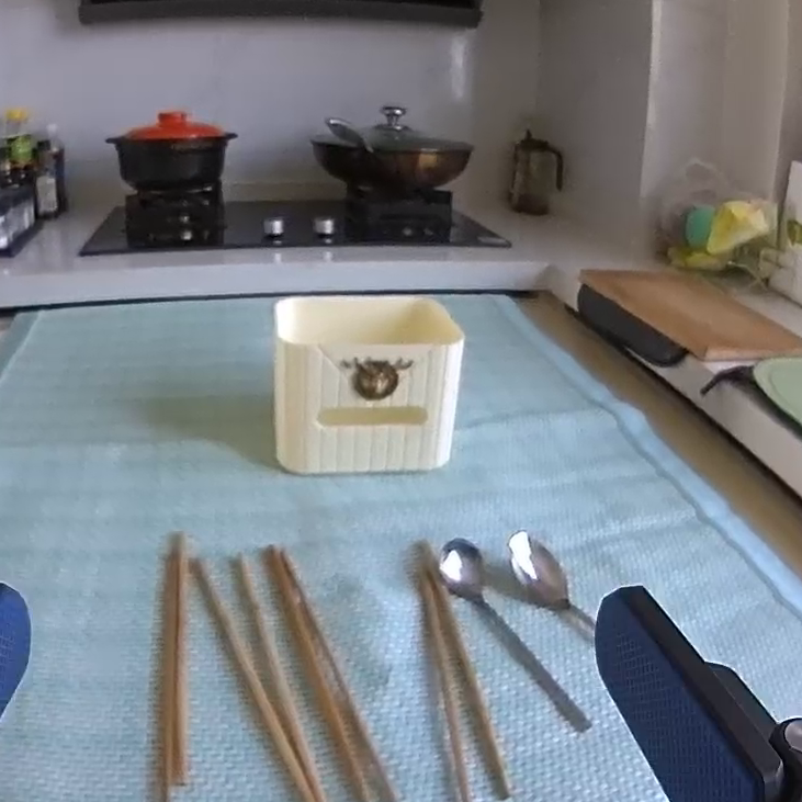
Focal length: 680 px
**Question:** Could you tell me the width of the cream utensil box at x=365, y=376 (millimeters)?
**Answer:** 156 millimeters

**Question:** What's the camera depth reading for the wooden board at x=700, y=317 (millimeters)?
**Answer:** 773 millimeters

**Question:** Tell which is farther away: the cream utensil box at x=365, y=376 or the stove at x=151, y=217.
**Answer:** The stove

